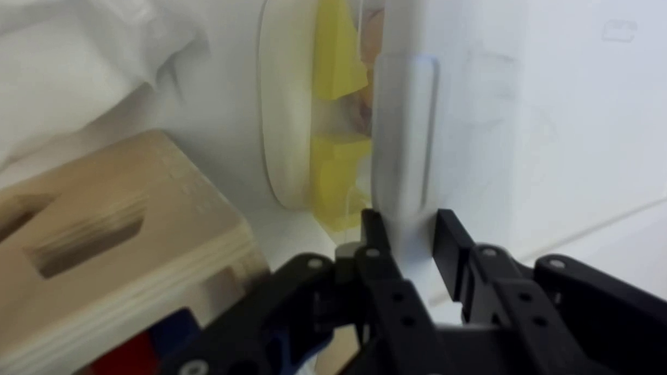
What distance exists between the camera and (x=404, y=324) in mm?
87

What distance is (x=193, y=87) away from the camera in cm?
22.8

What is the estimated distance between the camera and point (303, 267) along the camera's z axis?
117mm

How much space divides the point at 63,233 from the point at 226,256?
6.6 centimetres

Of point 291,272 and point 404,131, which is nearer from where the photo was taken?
point 291,272

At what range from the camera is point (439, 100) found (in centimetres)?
14.1

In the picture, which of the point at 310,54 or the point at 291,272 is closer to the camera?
the point at 291,272

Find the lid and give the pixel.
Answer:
(581, 114)

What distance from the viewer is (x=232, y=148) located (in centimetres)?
25.2

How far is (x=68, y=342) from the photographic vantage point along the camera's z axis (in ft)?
0.305

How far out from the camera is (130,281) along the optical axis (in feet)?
0.328

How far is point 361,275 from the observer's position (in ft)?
0.373

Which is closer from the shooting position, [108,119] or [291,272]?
[291,272]

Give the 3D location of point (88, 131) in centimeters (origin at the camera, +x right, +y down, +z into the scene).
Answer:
(-12.7, -2.9, 20.7)

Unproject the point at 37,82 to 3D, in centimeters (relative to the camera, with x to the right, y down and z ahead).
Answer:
(-10.1, -3.6, 13.6)

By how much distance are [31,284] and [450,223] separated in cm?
13.5

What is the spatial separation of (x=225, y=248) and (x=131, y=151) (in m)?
0.114

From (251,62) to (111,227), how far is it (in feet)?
0.453
